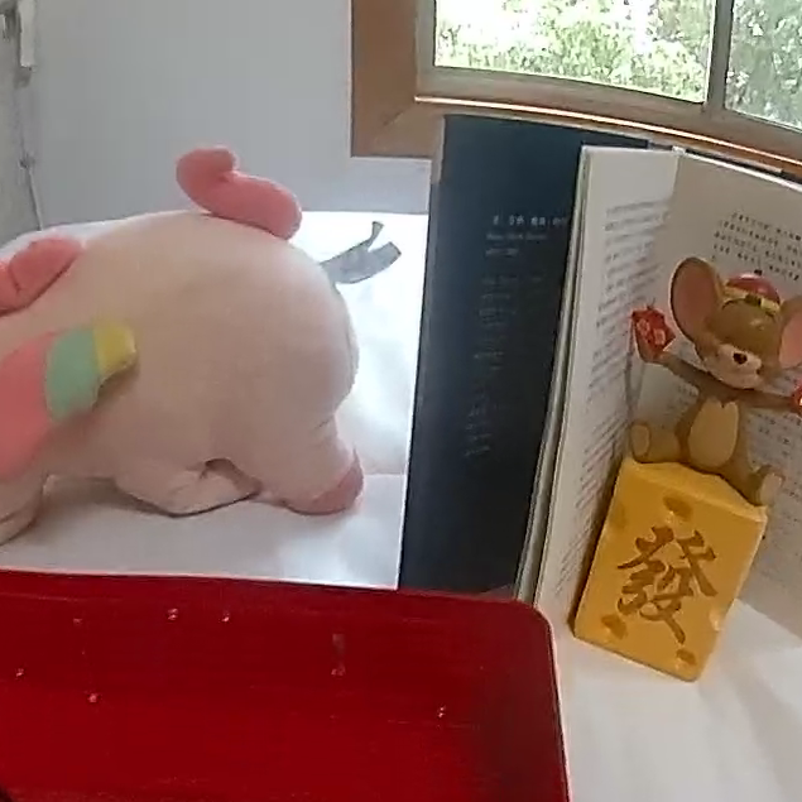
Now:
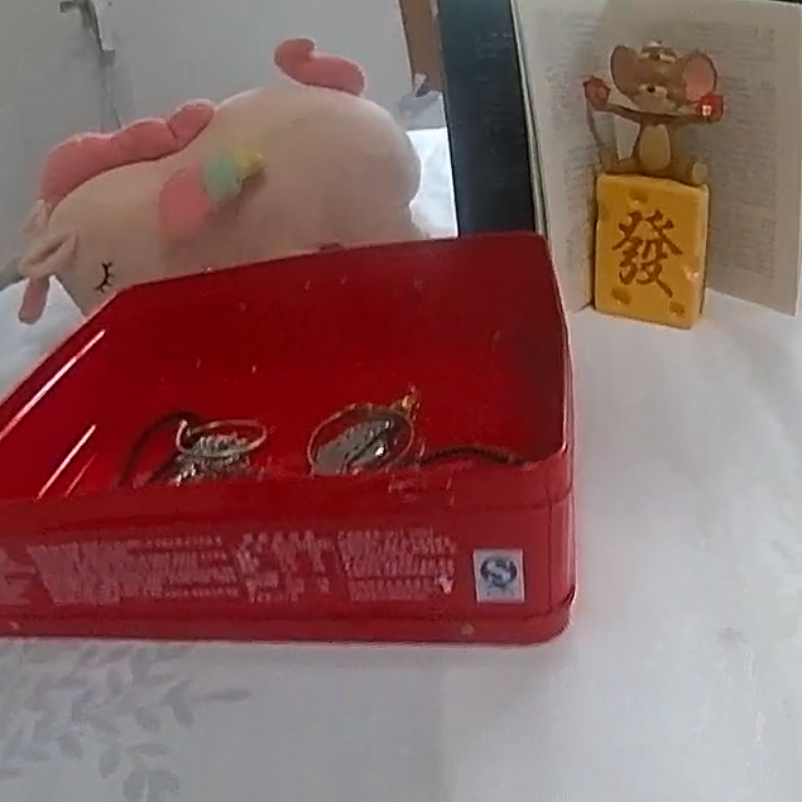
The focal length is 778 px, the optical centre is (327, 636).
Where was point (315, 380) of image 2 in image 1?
[175, 751]
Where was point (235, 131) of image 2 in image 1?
[103, 291]
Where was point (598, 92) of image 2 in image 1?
[653, 334]
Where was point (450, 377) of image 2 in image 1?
[368, 786]
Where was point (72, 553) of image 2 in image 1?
out of view
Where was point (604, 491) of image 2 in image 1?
out of view
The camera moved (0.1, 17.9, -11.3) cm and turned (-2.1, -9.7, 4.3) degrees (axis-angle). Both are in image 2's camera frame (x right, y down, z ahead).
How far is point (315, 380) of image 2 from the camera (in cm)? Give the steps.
Match in image 1: (175, 751)
Lens distortion: too large to triangulate
Depth by eye ≈ 41.7 cm
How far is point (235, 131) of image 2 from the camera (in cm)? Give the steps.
Match in image 1: (103, 291)
Lens distortion: too large to triangulate
Depth by eye ≈ 44.9 cm
